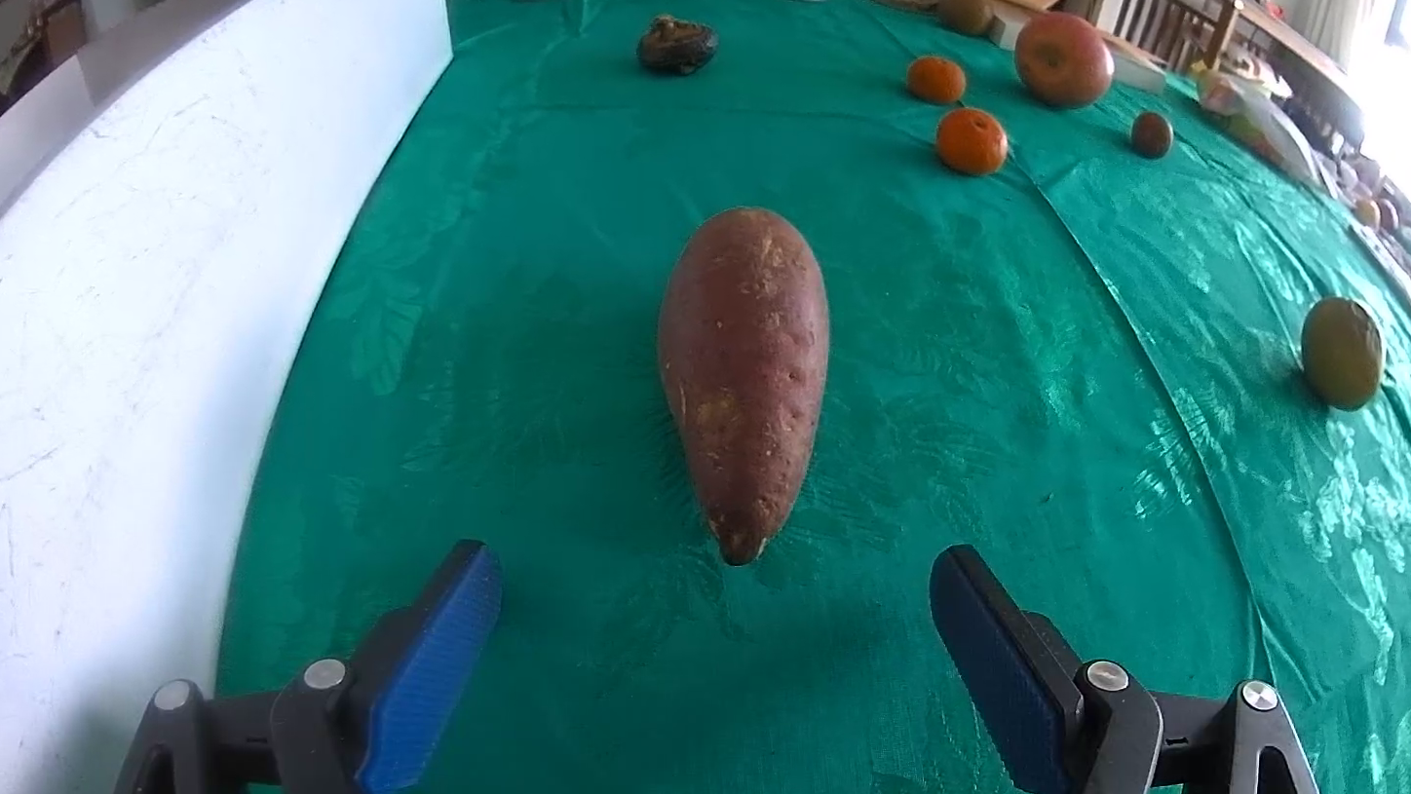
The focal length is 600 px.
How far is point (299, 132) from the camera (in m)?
0.150
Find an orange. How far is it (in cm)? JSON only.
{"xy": [971, 138], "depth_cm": 22.6}
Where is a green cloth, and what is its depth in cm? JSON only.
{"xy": [700, 780], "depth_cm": 9.3}
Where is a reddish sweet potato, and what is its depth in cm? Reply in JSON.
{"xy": [743, 315], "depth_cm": 12.0}
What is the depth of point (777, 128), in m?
0.249
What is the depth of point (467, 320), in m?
0.163
